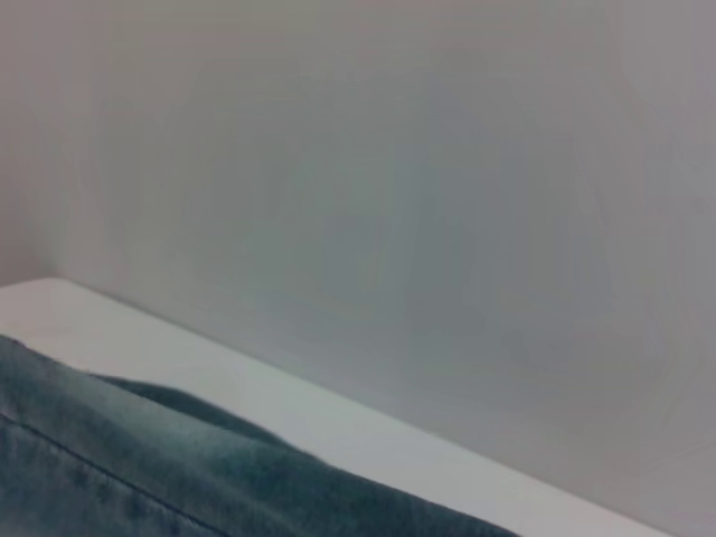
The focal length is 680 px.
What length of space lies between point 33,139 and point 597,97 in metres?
0.632

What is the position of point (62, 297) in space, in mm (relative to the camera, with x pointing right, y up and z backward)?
(-354, -31, -798)

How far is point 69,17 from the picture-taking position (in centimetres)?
65.6

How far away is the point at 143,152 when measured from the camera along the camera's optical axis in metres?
0.646

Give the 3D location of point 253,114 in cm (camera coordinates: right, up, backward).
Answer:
(-9.0, 12.5, -54.4)

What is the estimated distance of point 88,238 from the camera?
2.455ft

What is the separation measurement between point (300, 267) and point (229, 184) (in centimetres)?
9.9

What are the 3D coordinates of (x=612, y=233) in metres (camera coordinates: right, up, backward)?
(0.143, 0.021, -0.395)

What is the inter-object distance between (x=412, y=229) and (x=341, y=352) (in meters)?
0.136

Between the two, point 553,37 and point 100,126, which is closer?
point 553,37

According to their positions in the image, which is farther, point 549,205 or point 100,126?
point 100,126

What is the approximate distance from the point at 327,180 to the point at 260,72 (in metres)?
0.101

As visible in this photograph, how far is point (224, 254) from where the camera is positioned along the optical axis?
0.616 metres

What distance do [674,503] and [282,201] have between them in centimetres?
35.1

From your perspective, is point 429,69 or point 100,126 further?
point 100,126

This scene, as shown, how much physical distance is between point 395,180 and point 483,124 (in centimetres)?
7.9

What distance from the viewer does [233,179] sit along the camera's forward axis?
0.580 metres

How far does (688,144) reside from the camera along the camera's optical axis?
0.359 m

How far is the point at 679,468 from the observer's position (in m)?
0.412

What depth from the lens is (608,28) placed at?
0.366 metres

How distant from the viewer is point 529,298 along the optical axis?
0.440 m
